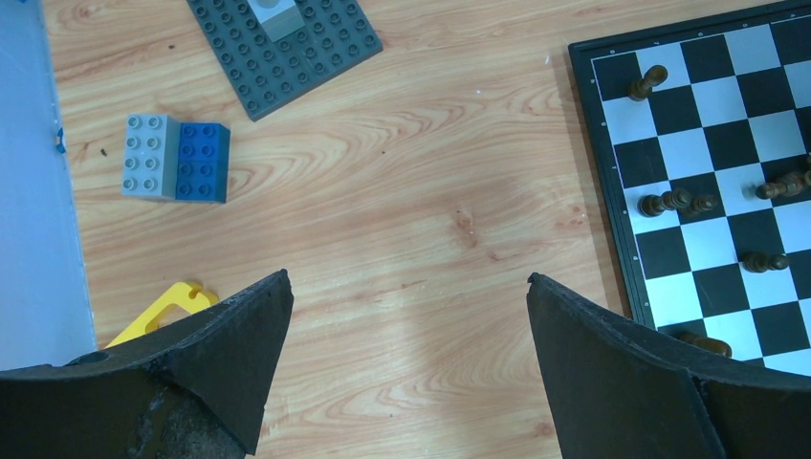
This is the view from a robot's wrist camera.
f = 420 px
### If I wanted my jaws lined up with the blue block located at [201, 174], how far would I slide sideways?
(A) 17 cm right
(B) 17 cm left
(B) 17 cm left

### How far ahead of the fingertips is the board located at [713, 136], measured along the gripper's pointing direction?
(A) 18 cm
(B) 9 cm
(A) 18 cm

### How far must the arm move sideways so the gripper is aligned with the board located at [713, 136]?
(A) 23 cm left
(B) 23 cm right
(B) 23 cm right

### In this wrist-cam shot, is the dark grey studded baseplate located at [274, 71] right of the fingers?
(A) Yes
(B) No
(B) No

